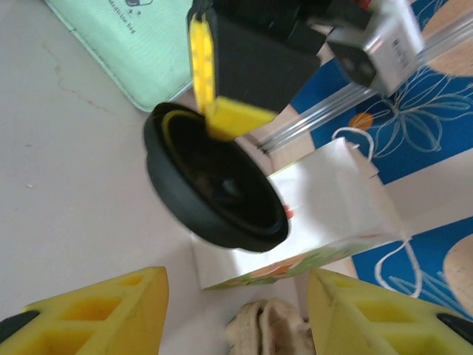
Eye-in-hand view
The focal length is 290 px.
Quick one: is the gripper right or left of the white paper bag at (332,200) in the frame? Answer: Left.
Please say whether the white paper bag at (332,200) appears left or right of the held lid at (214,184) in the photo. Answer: Right.
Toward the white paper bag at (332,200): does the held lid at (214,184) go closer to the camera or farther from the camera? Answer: Farther.
